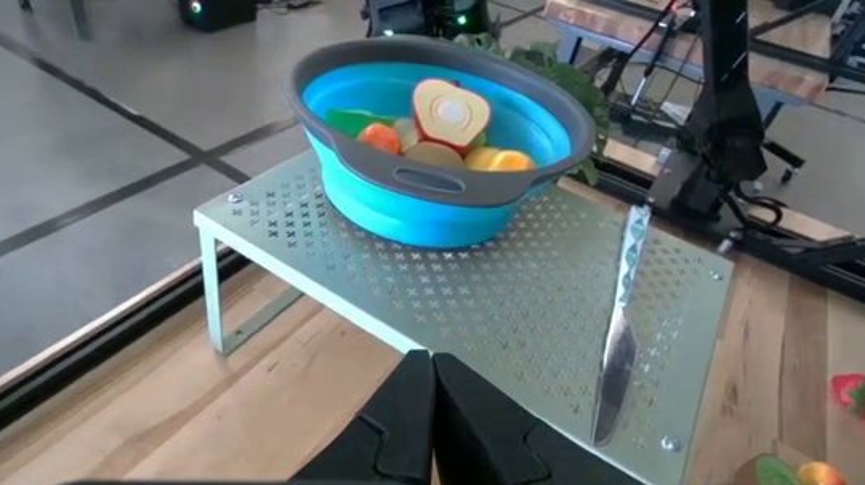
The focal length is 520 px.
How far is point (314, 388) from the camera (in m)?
0.436
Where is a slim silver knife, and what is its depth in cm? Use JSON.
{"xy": [620, 341], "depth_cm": 30.2}
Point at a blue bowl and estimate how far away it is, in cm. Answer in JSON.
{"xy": [361, 79], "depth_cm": 38.5}
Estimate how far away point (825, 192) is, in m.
2.659
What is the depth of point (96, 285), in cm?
161.0
